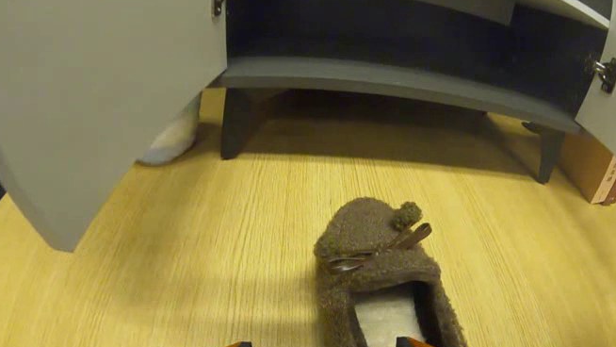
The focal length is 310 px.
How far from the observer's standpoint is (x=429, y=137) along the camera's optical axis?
0.446 m

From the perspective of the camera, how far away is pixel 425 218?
12.01 inches

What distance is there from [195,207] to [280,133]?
177 millimetres

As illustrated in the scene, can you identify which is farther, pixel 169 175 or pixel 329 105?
pixel 329 105

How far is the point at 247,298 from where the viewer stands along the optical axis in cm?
22.2

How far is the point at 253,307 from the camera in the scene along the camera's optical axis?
216 mm

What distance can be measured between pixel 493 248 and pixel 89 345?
0.413 meters

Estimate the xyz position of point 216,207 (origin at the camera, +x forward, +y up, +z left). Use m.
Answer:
(0.302, -0.039, 0.096)

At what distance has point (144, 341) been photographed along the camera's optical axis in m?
0.179

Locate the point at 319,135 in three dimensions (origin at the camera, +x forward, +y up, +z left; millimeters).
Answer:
(420, 61, -16)

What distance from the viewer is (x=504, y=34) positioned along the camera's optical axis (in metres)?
0.404

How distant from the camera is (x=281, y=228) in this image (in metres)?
0.284

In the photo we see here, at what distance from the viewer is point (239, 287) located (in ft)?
0.755

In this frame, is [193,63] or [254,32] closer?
[193,63]

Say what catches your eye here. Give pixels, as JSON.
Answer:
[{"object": "floor slipper", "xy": [380, 314]}]

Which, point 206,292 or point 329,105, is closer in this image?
point 206,292

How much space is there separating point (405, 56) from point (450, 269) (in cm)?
32.1
